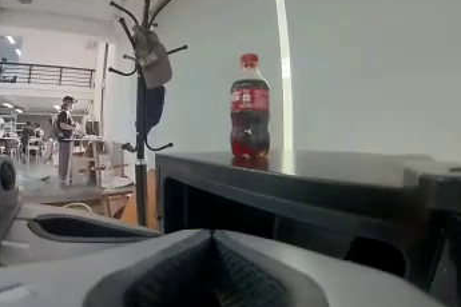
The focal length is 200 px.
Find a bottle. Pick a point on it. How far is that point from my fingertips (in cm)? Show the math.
Where the fingertips would meet: pixel (199, 225), depth: about 10.7 cm
Bottle: pixel (249, 107), depth: about 28.7 cm
Ahead = object depth - fingertip depth = 28.7 - 10.7 = 18.0 cm
Right of the fingertips: about 6.0 cm
Down from the fingertips: about -8.7 cm
Straight-line distance = sqrt(ahead^2 + right^2 + down^2) = sqrt(18.0^2 + 6.0^2 + (-8.7)^2) = 20.9 cm
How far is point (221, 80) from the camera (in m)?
1.134
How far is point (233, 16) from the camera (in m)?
1.049
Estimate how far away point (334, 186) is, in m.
0.122
